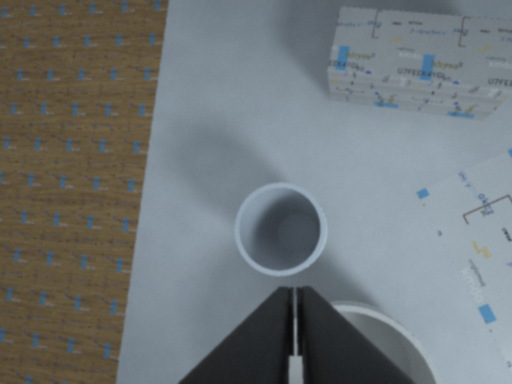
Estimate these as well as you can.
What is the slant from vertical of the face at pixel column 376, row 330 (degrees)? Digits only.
90
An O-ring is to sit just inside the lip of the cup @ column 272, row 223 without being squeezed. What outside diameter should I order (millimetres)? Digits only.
60
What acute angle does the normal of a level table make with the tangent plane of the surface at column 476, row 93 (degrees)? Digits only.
1
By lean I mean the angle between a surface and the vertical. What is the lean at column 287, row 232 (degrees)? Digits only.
90
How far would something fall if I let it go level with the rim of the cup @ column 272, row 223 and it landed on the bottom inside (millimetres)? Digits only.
87
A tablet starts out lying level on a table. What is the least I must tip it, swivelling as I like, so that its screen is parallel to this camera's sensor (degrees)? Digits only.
18
